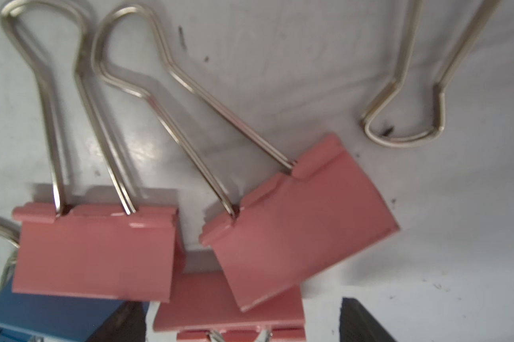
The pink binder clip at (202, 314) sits 90mm from the camera.
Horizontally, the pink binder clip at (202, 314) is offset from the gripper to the left.
